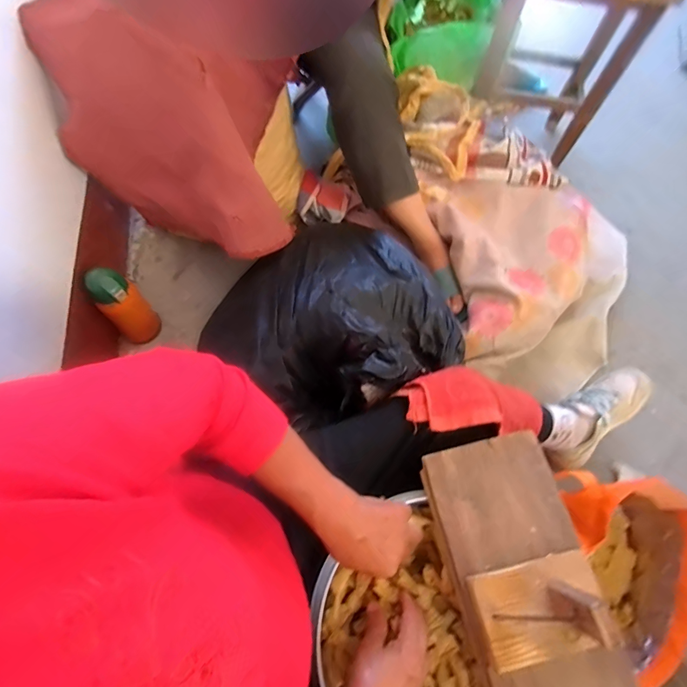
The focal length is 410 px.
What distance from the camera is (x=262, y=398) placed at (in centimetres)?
40.8

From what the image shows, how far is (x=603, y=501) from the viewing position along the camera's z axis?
549mm

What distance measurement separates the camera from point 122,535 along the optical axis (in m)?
0.203

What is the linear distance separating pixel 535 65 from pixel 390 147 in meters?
0.720

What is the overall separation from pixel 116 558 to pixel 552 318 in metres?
0.864

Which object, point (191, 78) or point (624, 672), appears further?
point (191, 78)

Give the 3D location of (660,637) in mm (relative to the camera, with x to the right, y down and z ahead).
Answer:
(406, 376, 526)

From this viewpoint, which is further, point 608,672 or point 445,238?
point 445,238

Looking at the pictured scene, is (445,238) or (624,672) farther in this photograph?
(445,238)

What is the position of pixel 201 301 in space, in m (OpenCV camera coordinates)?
(-0.326, -0.097, 0.944)

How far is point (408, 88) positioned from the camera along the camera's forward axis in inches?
37.34

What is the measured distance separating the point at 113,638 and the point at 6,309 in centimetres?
49.1

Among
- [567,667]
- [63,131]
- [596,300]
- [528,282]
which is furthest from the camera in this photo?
[596,300]

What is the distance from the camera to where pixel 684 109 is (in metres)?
1.470

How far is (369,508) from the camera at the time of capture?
0.435 m

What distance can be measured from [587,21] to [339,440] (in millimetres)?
1227

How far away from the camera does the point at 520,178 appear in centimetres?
93.5

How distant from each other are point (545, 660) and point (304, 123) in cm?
133.6

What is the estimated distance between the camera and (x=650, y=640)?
53.6cm

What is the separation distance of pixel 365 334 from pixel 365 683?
397 millimetres

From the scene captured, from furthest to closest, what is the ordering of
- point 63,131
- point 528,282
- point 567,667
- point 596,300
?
1. point 596,300
2. point 528,282
3. point 63,131
4. point 567,667

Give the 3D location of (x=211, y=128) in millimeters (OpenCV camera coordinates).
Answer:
(-206, -334, 639)

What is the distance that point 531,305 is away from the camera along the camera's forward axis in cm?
80.9
